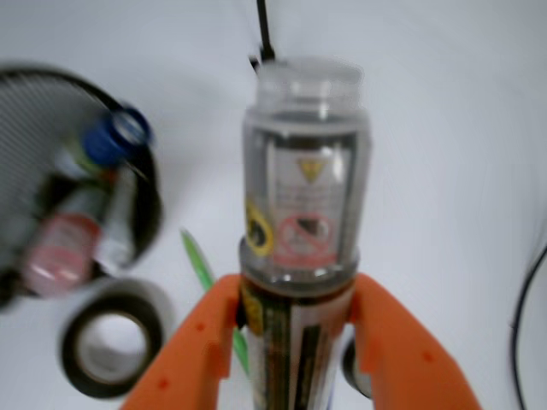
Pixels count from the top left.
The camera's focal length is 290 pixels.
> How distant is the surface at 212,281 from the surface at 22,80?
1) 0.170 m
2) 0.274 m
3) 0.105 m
1
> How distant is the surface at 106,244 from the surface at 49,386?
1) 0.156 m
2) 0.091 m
1
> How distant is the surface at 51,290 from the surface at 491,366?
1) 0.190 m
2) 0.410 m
2
